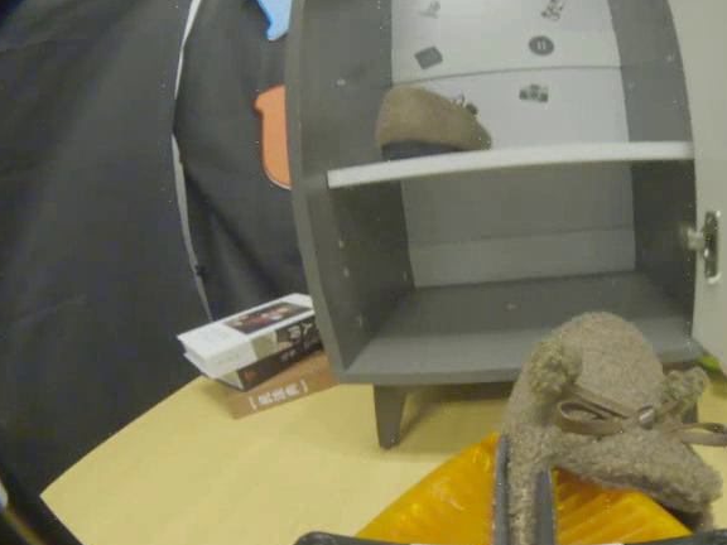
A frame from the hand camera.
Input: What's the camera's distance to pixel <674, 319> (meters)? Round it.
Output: About 0.32 meters.
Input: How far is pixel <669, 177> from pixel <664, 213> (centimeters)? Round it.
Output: 6 centimeters
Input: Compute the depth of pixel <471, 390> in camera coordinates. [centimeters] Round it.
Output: Somewhere near 53 centimeters.
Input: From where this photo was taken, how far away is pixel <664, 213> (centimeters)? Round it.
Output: 36 centimeters from the camera.
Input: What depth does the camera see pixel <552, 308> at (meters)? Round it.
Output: It's 0.44 meters away.
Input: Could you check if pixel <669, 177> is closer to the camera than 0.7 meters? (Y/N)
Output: Y.
